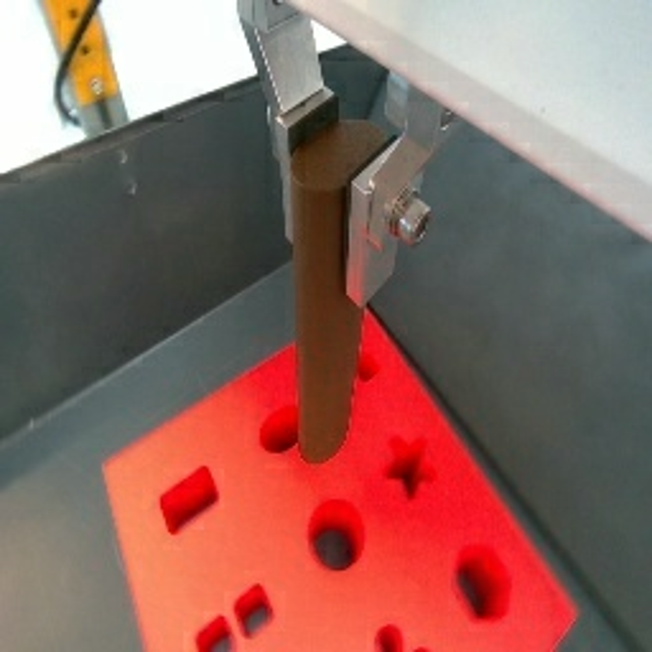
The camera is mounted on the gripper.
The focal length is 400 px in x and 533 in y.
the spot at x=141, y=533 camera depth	25.6 centimeters
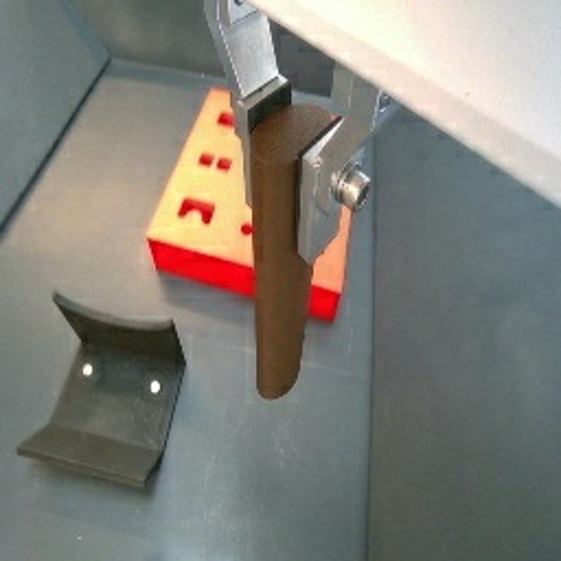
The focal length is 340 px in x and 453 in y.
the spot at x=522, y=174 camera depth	6.3 centimeters
